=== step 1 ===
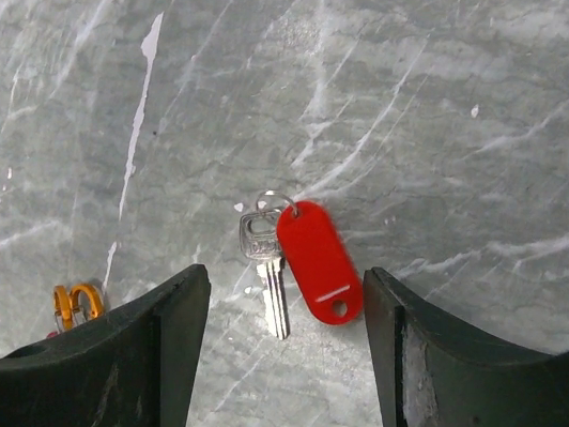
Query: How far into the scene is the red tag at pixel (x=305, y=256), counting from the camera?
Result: The red tag at pixel (x=305, y=256) sits about 15.4 centimeters away.
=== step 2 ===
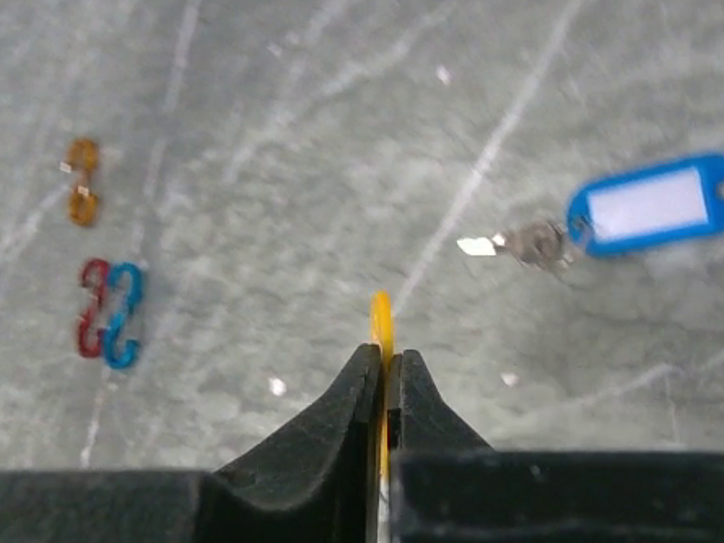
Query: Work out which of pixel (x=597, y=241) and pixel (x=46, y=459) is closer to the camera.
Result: Pixel (x=597, y=241) is closer to the camera.
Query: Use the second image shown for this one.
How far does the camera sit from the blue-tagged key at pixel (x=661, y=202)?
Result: Estimated at 16.6 centimeters.
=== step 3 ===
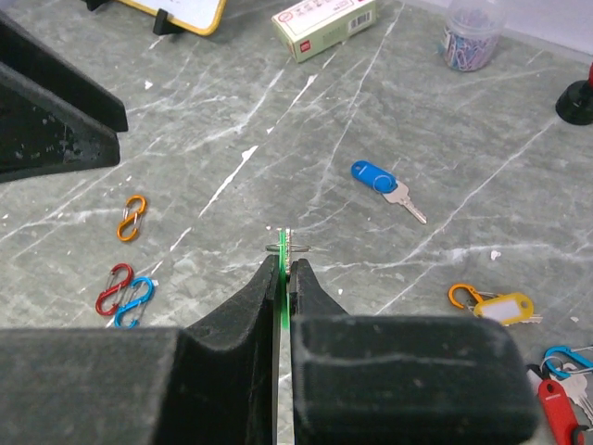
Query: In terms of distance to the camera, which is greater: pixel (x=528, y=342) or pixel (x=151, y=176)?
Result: I'd go with pixel (x=151, y=176).
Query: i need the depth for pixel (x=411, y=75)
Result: That's 41.3 centimeters.
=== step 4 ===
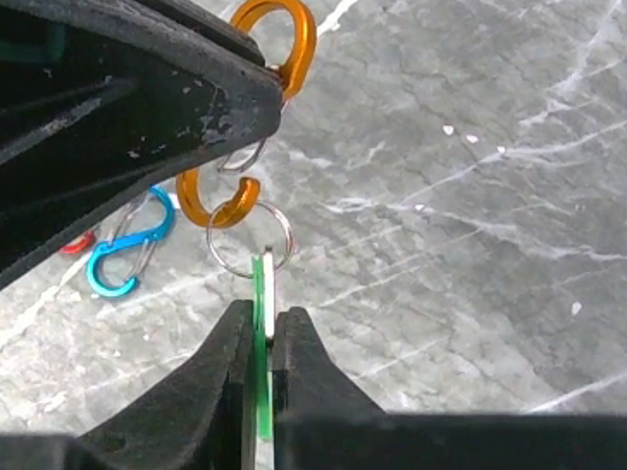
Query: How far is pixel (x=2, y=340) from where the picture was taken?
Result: I'd estimate 29.4 centimeters.
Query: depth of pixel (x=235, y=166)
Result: I'd estimate 29.1 centimeters.
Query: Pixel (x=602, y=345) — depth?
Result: It's about 29.0 centimeters away.
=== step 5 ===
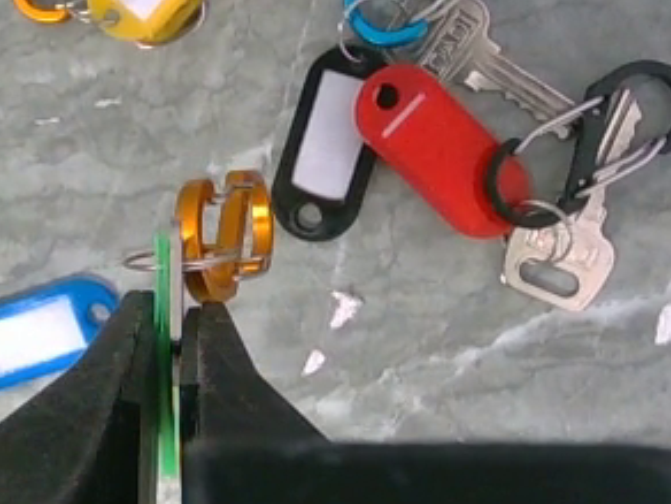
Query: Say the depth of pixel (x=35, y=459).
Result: 7.9 centimeters from the camera.
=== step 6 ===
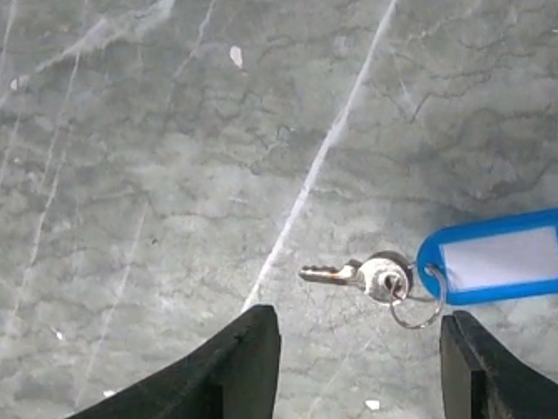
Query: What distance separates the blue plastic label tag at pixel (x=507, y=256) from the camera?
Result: It's about 16.1 centimeters away.
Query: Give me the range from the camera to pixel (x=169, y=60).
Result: Approximately 19.4 centimeters.
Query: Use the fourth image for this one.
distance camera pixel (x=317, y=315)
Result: Its depth is about 29.2 centimeters.
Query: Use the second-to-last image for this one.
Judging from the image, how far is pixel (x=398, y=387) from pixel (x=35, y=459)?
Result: Just about 16.1 centimeters.
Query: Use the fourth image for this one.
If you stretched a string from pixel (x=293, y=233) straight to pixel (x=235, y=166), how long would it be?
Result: ~3.8 centimeters
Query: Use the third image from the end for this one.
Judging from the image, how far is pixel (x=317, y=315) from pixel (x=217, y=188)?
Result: The distance is about 7.0 centimeters.
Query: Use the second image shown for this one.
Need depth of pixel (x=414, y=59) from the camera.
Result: Roughly 23.4 centimeters.
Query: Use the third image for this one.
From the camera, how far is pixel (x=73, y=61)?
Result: 49.2 centimeters.
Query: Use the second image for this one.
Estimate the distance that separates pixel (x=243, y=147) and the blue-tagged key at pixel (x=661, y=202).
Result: Best guess: 18.2 centimeters.
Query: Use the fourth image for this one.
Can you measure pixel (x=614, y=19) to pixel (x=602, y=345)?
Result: approx 14.0 centimeters
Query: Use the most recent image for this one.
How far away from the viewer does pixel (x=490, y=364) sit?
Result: 9.8 centimeters or so.
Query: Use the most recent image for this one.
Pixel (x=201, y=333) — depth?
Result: That's 21.6 centimeters.
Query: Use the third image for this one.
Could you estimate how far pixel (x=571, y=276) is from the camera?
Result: It's about 30.7 centimeters away.
